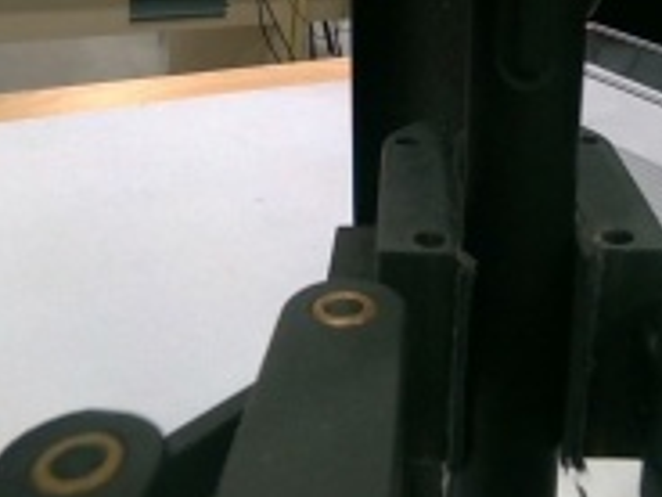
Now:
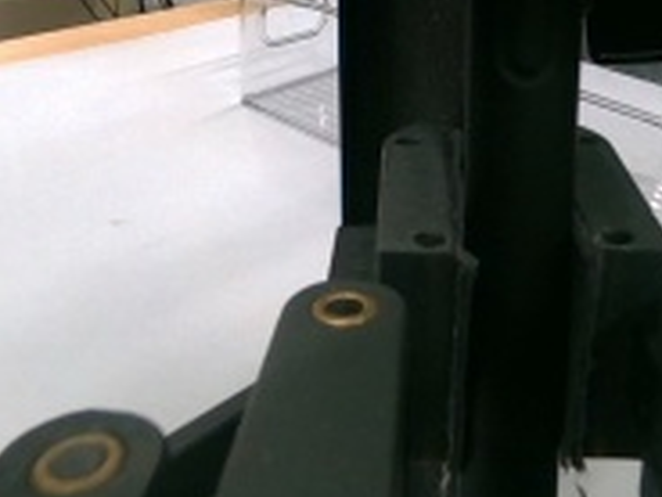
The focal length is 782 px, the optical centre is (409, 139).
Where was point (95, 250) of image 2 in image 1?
hidden
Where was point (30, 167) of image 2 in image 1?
[304, 182]
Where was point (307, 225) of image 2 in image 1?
hidden
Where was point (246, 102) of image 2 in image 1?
hidden
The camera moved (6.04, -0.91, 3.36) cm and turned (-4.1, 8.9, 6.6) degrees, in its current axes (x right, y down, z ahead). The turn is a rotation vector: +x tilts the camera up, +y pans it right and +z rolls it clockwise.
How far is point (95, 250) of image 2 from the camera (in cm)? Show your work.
Match in image 1: hidden, so can't triangulate
Depth ≈ 30.6 cm
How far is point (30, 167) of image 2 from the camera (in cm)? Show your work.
Match in image 1: (304, 182)
Lens distortion: small
Corrected for the turn = (304, 182) rotated by (4.1, -8.9, -6.6) degrees = (180, 146)
Disparity in x = 180 − 30 = 150 px
Pixels from centre = 180 − 409 = -229 px
Depth = (focal length × move right − pixels from centre × move ahead) / disparity = (782 × 6.04 − (-229) × 3.36) / 150 = (4723.28 − (-769.44)) / 150 = 5492.72 / 150 = 36.6 cm
